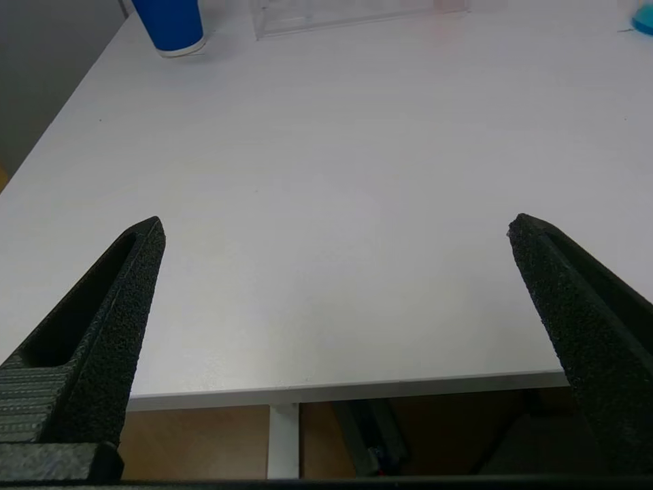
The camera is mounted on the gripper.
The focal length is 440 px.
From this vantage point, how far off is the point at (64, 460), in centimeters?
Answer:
About 5.9 centimeters
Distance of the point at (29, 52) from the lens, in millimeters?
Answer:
About 770 millimeters
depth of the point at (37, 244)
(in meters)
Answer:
About 0.313 meters
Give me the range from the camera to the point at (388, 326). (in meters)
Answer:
About 0.239 meters
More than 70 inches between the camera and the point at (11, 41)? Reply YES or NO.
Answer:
NO
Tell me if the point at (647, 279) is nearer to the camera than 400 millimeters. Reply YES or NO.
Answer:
YES
